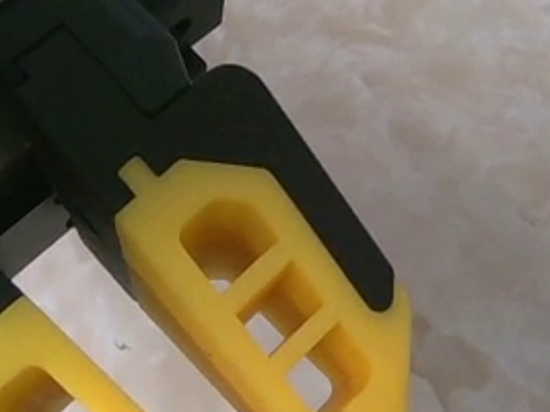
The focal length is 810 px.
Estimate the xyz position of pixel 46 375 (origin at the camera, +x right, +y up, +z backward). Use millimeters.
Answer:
(-28, -21, -98)

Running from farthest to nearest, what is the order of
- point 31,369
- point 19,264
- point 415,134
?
1. point 415,134
2. point 19,264
3. point 31,369

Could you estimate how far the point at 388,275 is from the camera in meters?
0.113

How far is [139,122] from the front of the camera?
0.103m

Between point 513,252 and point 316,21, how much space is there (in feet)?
0.570

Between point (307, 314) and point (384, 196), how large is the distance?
245 millimetres

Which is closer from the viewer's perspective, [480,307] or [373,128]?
[480,307]

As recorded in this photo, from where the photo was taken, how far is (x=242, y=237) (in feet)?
0.377

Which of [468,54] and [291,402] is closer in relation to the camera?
[291,402]

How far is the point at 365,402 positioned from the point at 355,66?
316mm

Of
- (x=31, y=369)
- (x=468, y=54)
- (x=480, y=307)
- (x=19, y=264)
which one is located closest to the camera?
(x=31, y=369)

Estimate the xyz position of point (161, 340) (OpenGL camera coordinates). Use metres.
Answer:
(-0.045, -0.055, -0.327)

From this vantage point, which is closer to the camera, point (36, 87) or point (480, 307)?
point (36, 87)

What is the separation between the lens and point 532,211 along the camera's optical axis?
1.122 feet

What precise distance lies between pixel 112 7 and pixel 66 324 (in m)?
0.256

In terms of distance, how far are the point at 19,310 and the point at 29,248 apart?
53 millimetres

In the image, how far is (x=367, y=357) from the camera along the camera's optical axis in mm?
111

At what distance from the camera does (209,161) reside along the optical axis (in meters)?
0.105

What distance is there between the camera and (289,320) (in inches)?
4.91

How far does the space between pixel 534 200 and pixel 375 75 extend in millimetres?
105

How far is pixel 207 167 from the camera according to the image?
0.345ft

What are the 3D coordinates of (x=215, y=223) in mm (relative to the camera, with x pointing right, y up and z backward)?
(-8, -2, -111)

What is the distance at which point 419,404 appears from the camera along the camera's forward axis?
296 millimetres
